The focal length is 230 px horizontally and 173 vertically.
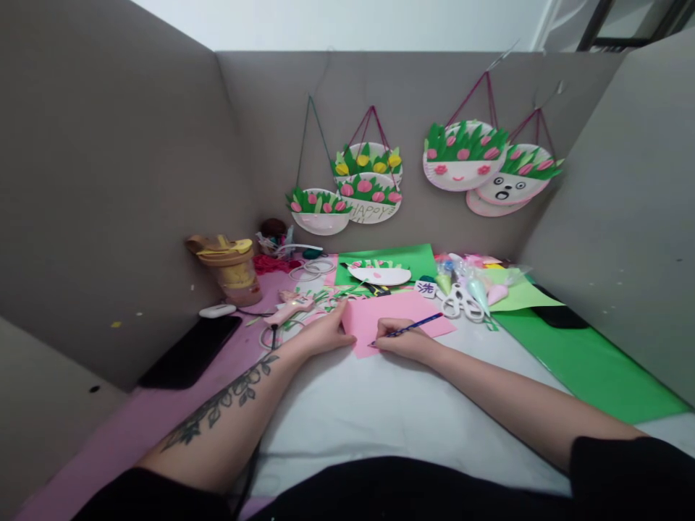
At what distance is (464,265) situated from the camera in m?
0.592

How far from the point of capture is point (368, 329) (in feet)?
1.455

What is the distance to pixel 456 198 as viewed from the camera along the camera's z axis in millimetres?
604

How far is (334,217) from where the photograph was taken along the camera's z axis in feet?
2.108

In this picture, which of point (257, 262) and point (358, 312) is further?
point (257, 262)

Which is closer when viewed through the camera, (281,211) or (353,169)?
(353,169)

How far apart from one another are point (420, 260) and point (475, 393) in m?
0.449

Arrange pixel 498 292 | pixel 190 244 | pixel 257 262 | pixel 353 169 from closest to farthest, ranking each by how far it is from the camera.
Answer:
pixel 190 244
pixel 498 292
pixel 353 169
pixel 257 262

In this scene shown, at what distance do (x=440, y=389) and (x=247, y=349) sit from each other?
321 millimetres

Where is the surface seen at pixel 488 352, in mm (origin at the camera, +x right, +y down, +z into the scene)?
(248, 214, 382)

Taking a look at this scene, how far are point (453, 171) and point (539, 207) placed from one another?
0.305 meters

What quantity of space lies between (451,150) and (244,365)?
0.696m

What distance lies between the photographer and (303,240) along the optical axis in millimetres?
750

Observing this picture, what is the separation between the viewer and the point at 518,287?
0.530 m

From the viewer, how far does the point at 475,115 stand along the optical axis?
47.1cm

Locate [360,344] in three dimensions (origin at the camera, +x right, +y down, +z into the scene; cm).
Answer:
(2.5, 20.1, 40.8)

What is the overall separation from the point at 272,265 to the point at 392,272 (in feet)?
1.098

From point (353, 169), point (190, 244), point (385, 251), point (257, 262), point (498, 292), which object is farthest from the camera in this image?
point (385, 251)

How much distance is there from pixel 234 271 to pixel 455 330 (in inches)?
18.20

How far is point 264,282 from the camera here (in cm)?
61.1

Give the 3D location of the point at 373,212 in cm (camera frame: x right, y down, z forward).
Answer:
(7.3, -17.4, 62.2)

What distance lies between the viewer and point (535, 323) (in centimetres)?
44.4

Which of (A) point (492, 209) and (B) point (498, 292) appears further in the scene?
(A) point (492, 209)
